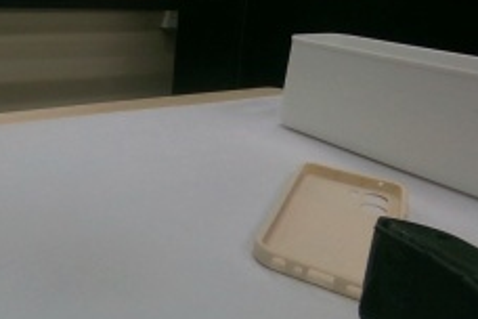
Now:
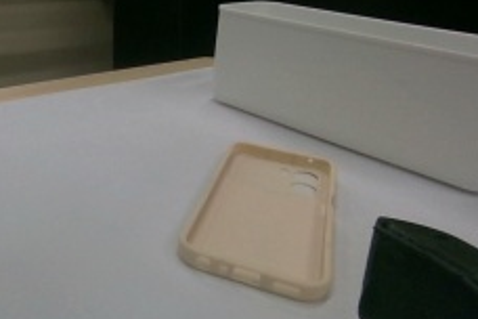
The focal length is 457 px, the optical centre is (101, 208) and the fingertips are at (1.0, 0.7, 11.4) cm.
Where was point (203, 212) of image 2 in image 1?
[275, 221]
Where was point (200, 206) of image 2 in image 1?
[273, 215]
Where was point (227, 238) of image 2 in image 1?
[301, 244]
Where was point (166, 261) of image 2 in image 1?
[241, 262]
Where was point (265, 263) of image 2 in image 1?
[338, 268]
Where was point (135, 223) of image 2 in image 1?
[210, 227]
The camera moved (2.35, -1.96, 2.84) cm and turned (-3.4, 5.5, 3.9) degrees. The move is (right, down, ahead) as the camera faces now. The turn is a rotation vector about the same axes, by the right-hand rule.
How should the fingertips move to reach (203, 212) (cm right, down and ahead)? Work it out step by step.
In image 1: (275, 221)
Lens distortion: small
Without the rotation = (275, 221) rotated by (3.4, -5.5, -3.9) degrees = (226, 184)
Disparity in y = 184 − 212 = -28 px
Pixels from centre = 184 − 208 = -24 px
Depth = (focal length × move down − pixels from centre × move ahead) / disparity = (457 × (-1.96) − (-24) × 2.84) / (-28) = (-895.72 − (-68.16)) / (-28) = -827.56 / (-28) = 29.6 cm
Right of the camera = (x − centre x) × depth / focal length = (203 − 101) × 29.6 / 457 = 6.6 cm
Down from the camera = (y − centre y) × depth / focal length = (212 − 208) × 29.6 / 457 = 0.3 cm
From the fingertips = (right, down, depth) − fingertips = (6.6, 0.3, 29.6) − (1.0, 0.7, 11.4) = (5.6, -0.4, 18.2) cm
Between the fingers? no
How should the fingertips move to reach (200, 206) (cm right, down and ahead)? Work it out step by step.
In image 1: (273, 215)
Lens distortion: small
Without the rotation = (273, 215) rotated by (3.4, -5.5, -3.9) degrees = (224, 178)
Disparity in y = 178 − 206 = -28 px
Pixels from centre = 178 − 208 = -30 px
Depth = (focal length × move down − pixels from centre × move ahead) / disparity = (457 × (-1.96) − (-30) × 2.84) / (-28) = (-895.72 − (-85.2)) / (-28) = -810.52 / (-28) = 28.9 cm
Right of the camera = (x − centre x) × depth / focal length = (200 − 101) × 28.9 / 457 = 6.3 cm
Down from the camera = (y − centre y) × depth / focal length = (206 − 208) × 28.9 / 457 = -0.1 cm
From the fingertips = (right, down, depth) − fingertips = (6.3, -0.1, 28.9) − (1.0, 0.7, 11.4) = (5.3, -0.8, 17.5) cm
Between the fingers? no
